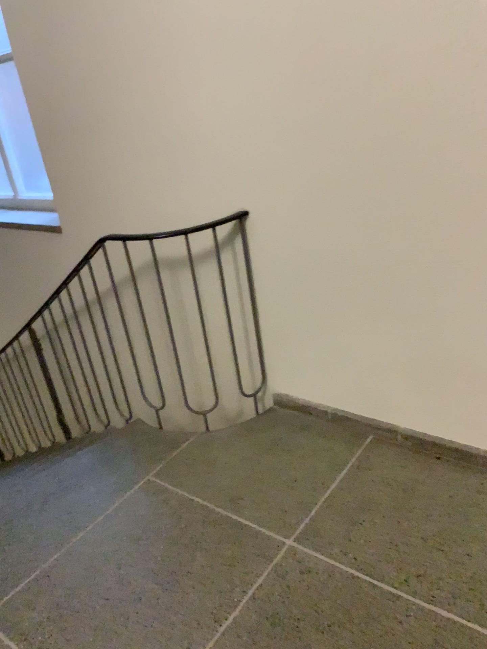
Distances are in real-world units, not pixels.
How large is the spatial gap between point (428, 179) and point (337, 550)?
1198 mm

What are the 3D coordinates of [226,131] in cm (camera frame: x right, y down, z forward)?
(-6, -71, 209)

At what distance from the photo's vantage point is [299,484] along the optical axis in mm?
2004

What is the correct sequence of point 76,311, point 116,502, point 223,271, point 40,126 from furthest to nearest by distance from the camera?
point 76,311, point 40,126, point 223,271, point 116,502

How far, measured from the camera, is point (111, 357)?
2.73 m

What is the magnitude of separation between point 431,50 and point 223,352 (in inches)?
60.8

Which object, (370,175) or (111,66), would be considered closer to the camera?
(370,175)

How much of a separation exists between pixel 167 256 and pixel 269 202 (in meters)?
0.71

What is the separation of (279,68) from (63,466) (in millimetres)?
1797

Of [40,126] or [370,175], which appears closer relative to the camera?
[370,175]

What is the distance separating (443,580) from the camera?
1562mm

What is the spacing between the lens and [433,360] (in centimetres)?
193

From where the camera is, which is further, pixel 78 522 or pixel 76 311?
pixel 76 311

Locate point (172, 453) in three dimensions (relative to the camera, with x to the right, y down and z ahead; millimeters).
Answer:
(-294, 575, 2287)

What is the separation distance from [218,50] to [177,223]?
77cm

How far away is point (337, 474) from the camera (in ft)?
6.64

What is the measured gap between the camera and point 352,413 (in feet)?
7.44

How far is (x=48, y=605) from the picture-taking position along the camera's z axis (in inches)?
66.4

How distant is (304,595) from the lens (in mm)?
1583

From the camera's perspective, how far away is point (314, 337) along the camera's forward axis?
7.34 feet

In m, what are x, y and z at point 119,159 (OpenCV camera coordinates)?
(-0.57, -0.73, 2.52)

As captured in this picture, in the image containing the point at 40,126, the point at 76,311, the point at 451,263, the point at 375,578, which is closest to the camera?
the point at 375,578

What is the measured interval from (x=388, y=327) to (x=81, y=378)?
1.81 metres
